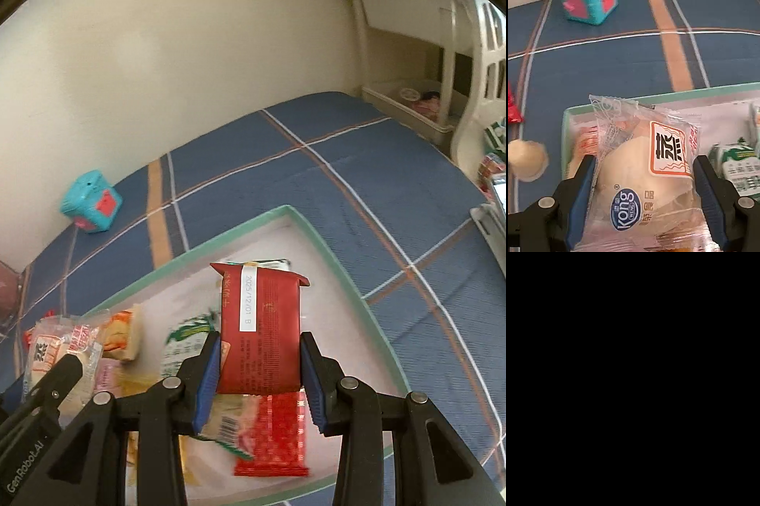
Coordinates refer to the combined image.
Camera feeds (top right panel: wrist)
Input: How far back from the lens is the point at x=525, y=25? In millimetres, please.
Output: 328 mm
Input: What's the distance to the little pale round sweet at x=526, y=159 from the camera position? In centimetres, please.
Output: 20.2 cm
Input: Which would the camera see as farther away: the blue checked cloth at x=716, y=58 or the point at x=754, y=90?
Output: The blue checked cloth at x=716, y=58
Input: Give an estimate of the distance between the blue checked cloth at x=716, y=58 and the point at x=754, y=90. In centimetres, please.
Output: 7.3 cm
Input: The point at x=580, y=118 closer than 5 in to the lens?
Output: No
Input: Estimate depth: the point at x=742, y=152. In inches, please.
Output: 7.4 in
